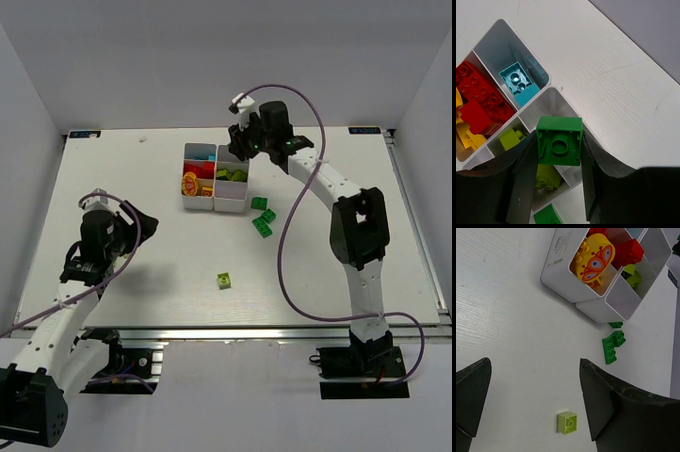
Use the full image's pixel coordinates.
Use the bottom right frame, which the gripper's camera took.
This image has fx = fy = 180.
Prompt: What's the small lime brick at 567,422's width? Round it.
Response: 4 cm.

